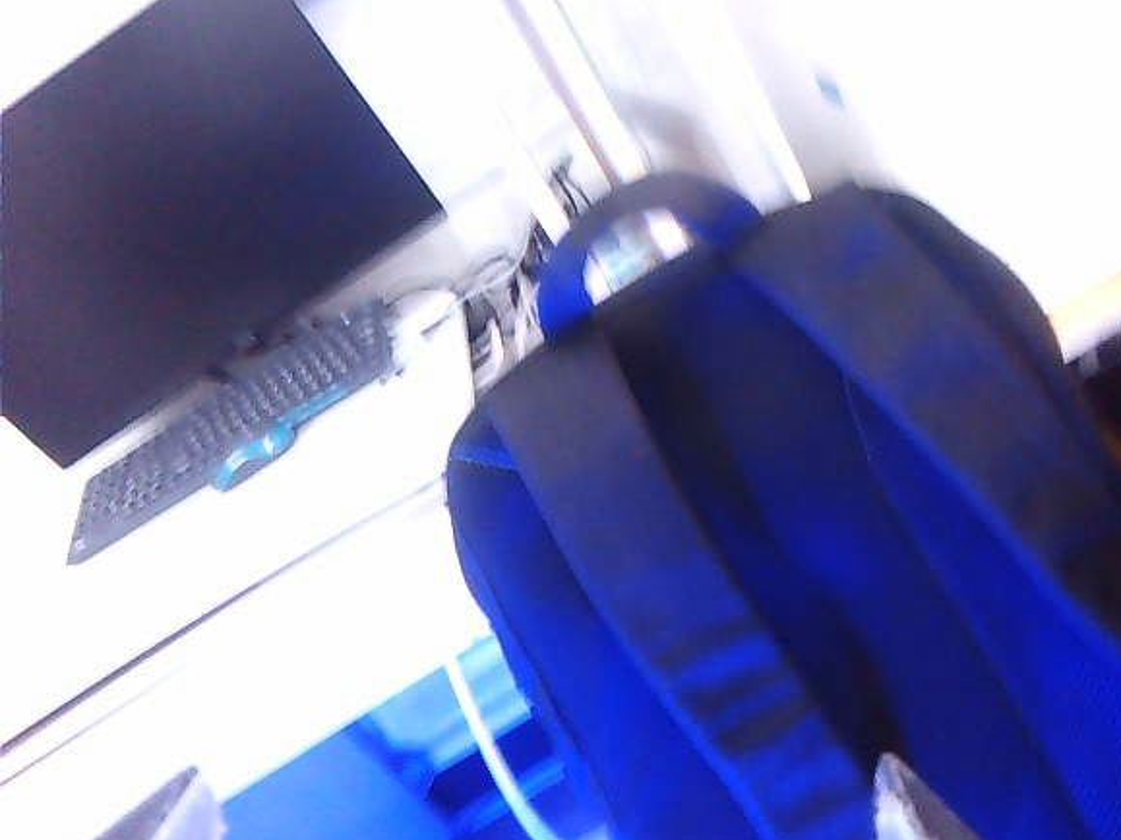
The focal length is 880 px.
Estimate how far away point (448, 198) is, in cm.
102.1
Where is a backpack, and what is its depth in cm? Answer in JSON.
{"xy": [775, 548], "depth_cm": 41.1}
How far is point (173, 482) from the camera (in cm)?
90.3
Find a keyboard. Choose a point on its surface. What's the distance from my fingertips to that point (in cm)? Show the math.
Where the fingertips would meet: pixel (548, 769), depth ≈ 9.6 cm
Keyboard: pixel (235, 420), depth ≈ 91.6 cm
Forward = object depth - fingertip depth = 91.6 - 9.6 = 82.0 cm
Right of the fingertips ≈ -40.1 cm
Down from the fingertips ≈ -4.3 cm
Distance = √(forward² + right² + down²) = √(82.0² + (-40.1)² + (-4.3)²) = 91.4 cm
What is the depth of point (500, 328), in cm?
93.2
